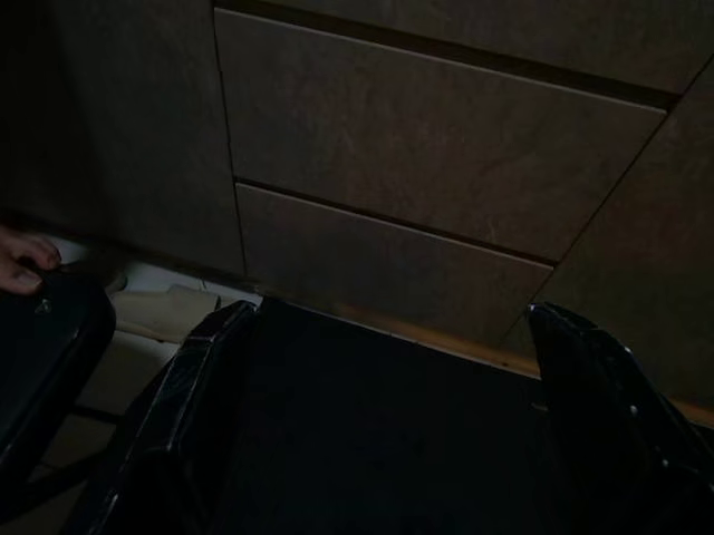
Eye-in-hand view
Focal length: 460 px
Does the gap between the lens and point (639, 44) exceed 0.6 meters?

Nope

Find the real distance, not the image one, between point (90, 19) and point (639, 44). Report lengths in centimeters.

58.0 centimeters

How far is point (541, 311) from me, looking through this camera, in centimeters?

10.3 centimeters

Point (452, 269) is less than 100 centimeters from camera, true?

Yep

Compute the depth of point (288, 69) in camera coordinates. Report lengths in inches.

20.0 inches

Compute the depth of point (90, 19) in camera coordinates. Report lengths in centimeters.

52.8 centimeters

